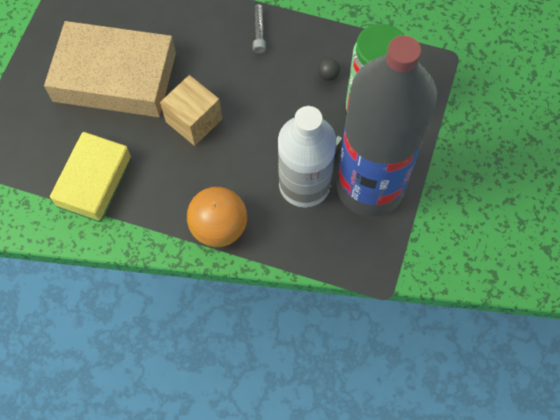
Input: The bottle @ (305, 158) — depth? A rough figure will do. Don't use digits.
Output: Eighty-nine centimetres.
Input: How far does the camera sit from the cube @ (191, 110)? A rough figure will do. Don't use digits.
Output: One hundred centimetres.
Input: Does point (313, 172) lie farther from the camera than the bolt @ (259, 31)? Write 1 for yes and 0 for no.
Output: 0
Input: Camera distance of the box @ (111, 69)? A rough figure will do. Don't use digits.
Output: One hundred four centimetres.
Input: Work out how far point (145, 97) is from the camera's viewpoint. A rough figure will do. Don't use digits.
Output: One hundred two centimetres.
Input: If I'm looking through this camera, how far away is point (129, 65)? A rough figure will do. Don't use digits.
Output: One hundred four centimetres.
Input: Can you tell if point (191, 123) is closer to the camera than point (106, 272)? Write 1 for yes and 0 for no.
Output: 1
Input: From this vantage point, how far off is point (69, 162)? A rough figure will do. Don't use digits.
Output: One hundred centimetres.
